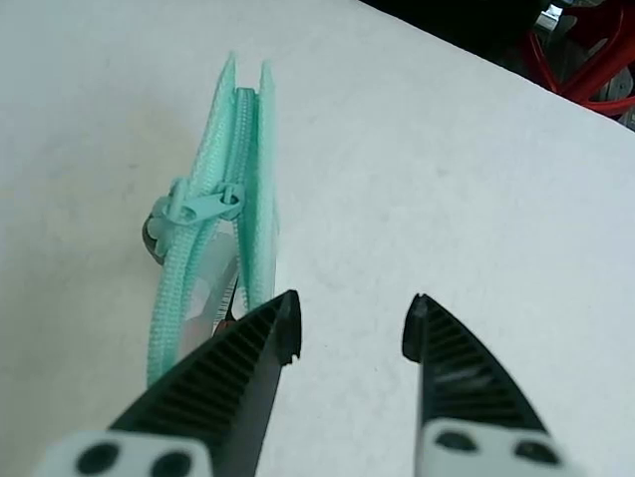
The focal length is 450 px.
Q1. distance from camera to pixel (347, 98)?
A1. 0.369 m, roughly.

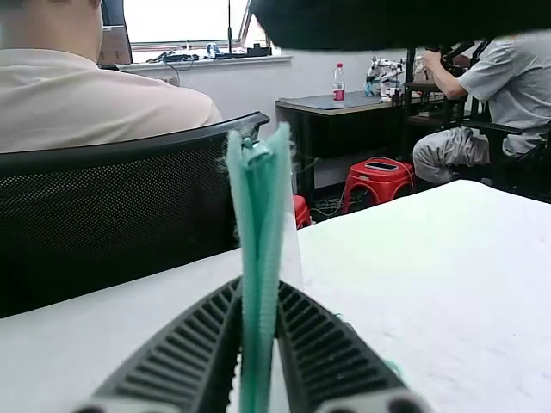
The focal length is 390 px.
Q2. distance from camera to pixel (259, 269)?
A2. 0.108 m, roughly.

